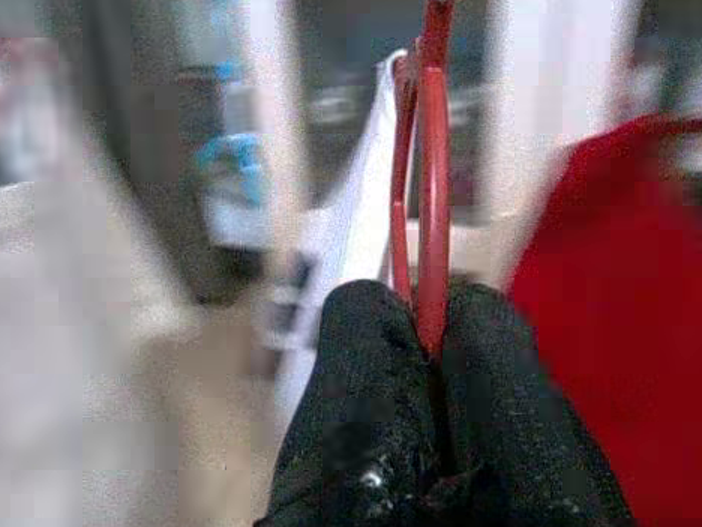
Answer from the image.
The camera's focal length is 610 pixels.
> What depth would a depth sensor at the camera report for pixel (447, 311), in millimetres?
85 mm
> What depth does the camera see pixel (263, 42) at, in millimetres?
752 mm
> Given 440 mm, is pixel (614, 117) nearer the camera than that?
no
> So which is further, pixel (437, 314) or pixel (549, 54)?
pixel (549, 54)
